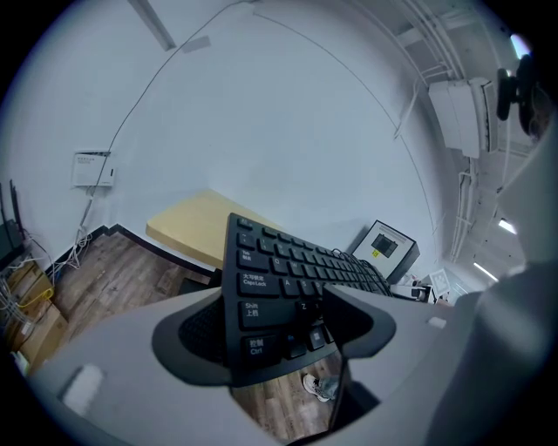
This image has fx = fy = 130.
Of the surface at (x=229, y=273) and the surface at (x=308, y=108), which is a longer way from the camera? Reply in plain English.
The surface at (x=308, y=108) sits farther back.
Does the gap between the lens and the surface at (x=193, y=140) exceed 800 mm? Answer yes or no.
No
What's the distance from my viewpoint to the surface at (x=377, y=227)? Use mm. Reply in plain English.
The surface at (x=377, y=227) sits about 583 mm away.
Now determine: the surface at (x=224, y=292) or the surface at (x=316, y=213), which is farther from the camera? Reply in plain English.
I'd go with the surface at (x=316, y=213).
